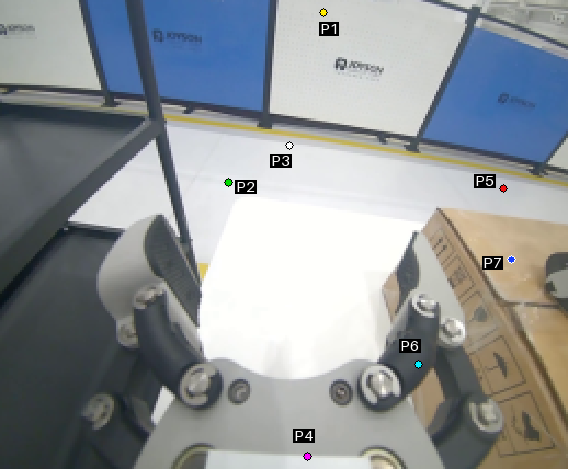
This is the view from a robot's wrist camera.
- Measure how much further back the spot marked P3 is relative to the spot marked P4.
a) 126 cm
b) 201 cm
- b) 201 cm
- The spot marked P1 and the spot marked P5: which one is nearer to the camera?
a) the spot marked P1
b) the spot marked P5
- a) the spot marked P1
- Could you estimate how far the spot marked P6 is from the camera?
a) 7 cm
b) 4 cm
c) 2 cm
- a) 7 cm
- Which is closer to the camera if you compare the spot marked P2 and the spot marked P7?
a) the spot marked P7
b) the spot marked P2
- a) the spot marked P7
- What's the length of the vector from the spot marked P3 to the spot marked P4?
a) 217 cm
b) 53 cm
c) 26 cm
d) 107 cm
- a) 217 cm
